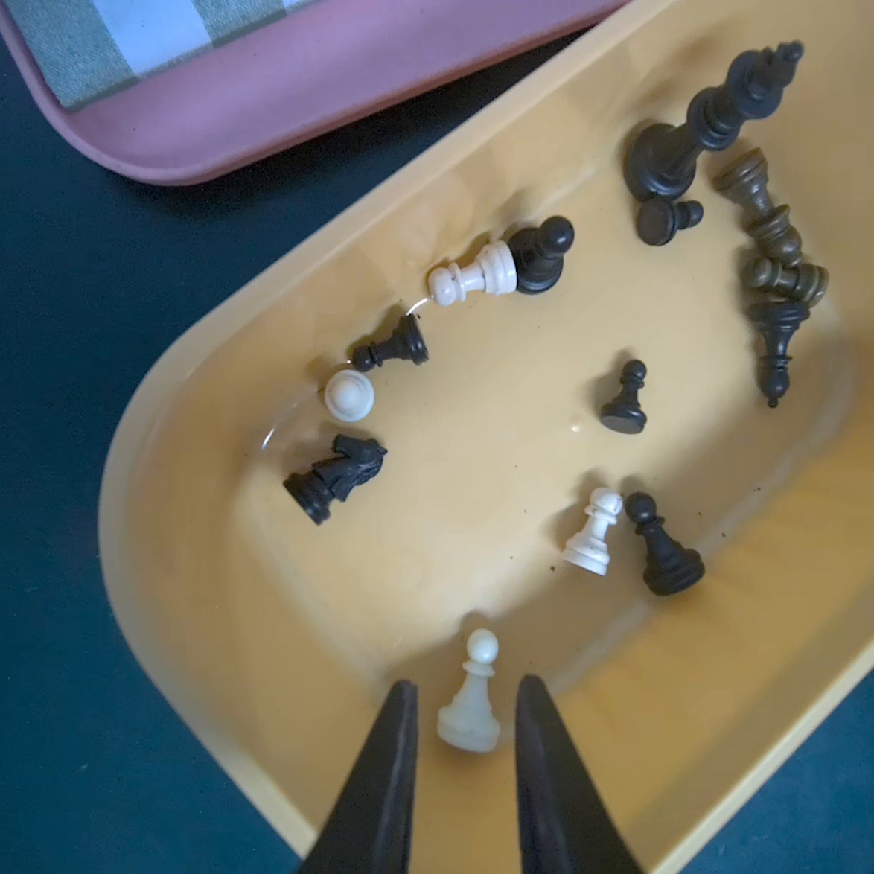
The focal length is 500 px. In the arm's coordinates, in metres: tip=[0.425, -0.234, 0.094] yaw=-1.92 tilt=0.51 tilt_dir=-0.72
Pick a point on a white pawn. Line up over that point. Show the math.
White pawn: pixel (469, 727)
Where the gripper would land: (422, 594)
Error right in the picture ≈ 0.013 m
Error up in the picture ≈ -0.037 m
Picture right, in the arm's axes = (cos(yaw), sin(yaw)) = (cos(-1.92), sin(-1.92)) = (-0.342, -0.940)
Picture up, in the arm's axes = (-sin(yaw), cos(yaw)) = (0.940, -0.342)
Move = error right × picture right + error up × picture up = 0.013 × (-0.342, -0.940) + (-0.037) × (0.940, -0.342) = (-0.039, 0.000) m
Goal = tip + move = (0.425, -0.234) + (-0.039, 0.000) = (0.386, -0.234) m
Distance to move = √((-0.039)² + 0.000²) = 0.039 m
Already lined up (within 0.02 m)? 0.039 ≥ 0.02, so no
